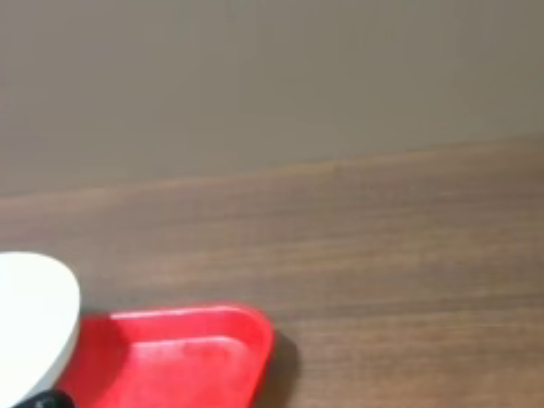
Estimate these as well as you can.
**I want the one farther from the camera, the surface at (522, 282) or the surface at (318, 180).**
the surface at (318, 180)

**Does the surface at (200, 225) fall at a range of less than 30 centimeters from the camera? Write 1 for yes and 0 for no.**
0

**Looking at this photo, what's the depth of the surface at (209, 347) (centimetres)?**
44.8 centimeters

**Find the distance between the surface at (239, 270) and the camera. I need it in centimetres.**
52.4 centimeters

**Depth to the surface at (282, 62), please. I need it in centimetres.**
61.6 centimeters

**Distance from camera to the surface at (196, 270): does it exceed 27 centimeters? Write 1 for yes and 0 for no.**
1

